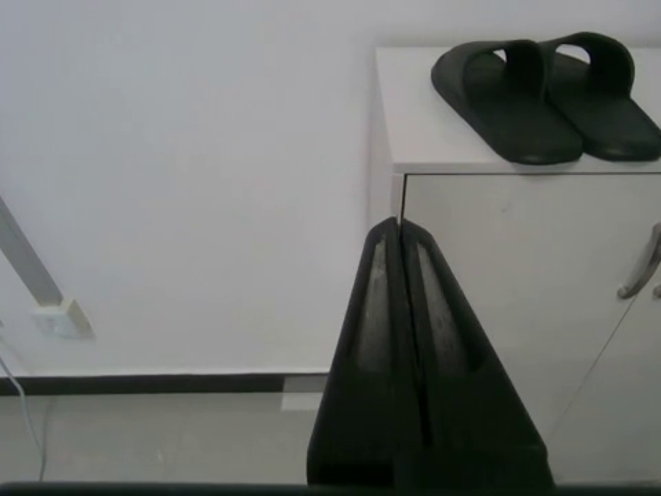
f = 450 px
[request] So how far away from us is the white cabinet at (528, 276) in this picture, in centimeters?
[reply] The white cabinet at (528, 276) sits about 37.1 cm away.
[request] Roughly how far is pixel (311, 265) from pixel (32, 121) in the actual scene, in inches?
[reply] Estimated: 15.9 in.
